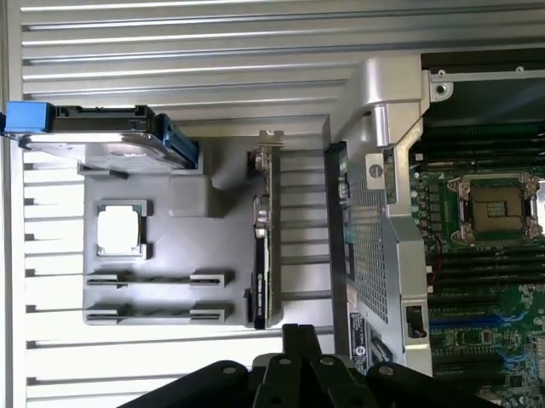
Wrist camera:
Say which is nearer to the lens: the point at (531, 246) or the point at (353, 392).
A: the point at (531, 246)
B: the point at (353, 392)
Answer: B
nearer the camera? the point at (17, 292) or the point at (331, 114)
A: the point at (331, 114)
B: the point at (17, 292)
Answer: A
Compared to the point at (183, 216), how much farther from the lens is the point at (467, 254)?
A: 5.7 centimeters
B: 59.2 centimeters
C: 12.5 centimeters
D: 27.1 centimeters
Answer: C
Let me know the depth of the point at (44, 245).
A: 112.7 centimeters
B: 65.2 centimeters
C: 37.7 centimeters
Answer: C
